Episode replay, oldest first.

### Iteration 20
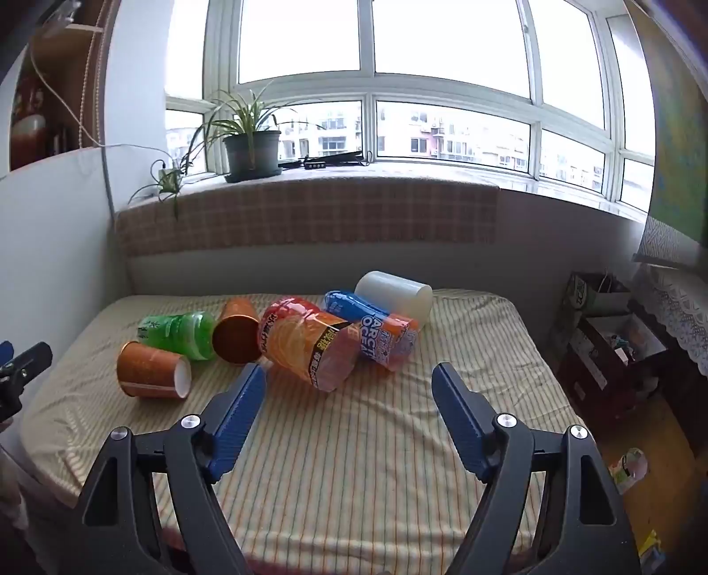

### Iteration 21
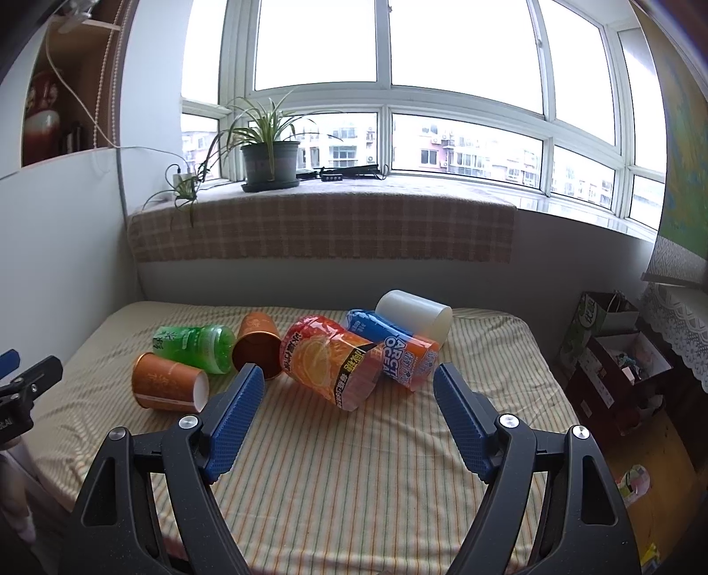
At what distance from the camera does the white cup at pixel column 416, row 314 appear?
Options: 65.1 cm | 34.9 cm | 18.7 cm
34.9 cm
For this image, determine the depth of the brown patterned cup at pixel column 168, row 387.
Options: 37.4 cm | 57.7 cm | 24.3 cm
24.3 cm
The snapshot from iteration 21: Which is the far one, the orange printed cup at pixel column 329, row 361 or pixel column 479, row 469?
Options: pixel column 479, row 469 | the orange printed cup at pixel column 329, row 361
the orange printed cup at pixel column 329, row 361
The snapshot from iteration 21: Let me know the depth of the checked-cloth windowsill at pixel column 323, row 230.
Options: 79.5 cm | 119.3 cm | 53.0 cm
53.0 cm
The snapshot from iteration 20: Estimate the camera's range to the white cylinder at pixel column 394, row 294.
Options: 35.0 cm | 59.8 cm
35.0 cm
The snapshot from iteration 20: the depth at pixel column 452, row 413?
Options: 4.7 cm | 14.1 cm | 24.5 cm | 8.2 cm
8.2 cm
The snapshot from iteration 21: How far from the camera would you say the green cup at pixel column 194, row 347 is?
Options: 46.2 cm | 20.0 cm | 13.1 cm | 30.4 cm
30.4 cm
